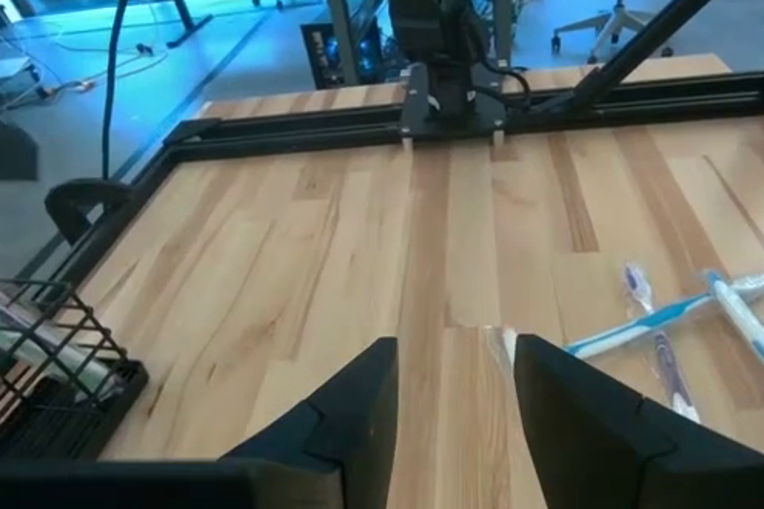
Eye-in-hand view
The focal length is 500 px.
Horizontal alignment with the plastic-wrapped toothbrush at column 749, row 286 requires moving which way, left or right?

right

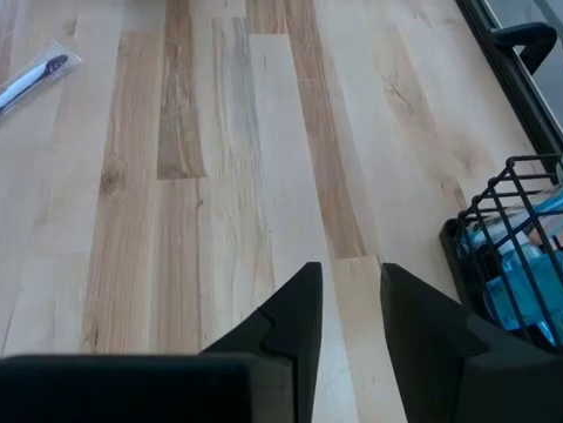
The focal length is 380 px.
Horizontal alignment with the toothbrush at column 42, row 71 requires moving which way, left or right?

left

